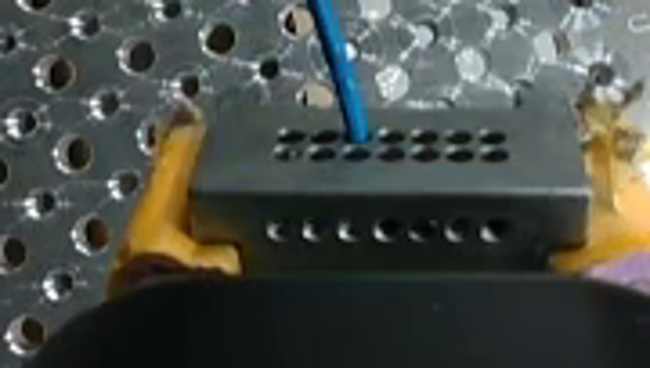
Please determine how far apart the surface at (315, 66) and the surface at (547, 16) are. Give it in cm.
Straight line: 6.0 centimeters.
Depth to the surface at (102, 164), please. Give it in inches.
It's about 10.6 inches away.
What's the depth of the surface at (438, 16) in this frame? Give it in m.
I'd say 0.267 meters.
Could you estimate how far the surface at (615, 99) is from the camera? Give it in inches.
10.5 inches, roughly.
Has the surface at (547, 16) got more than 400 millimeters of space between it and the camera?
nope
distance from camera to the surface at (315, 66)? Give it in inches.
Maybe 10.5 inches.
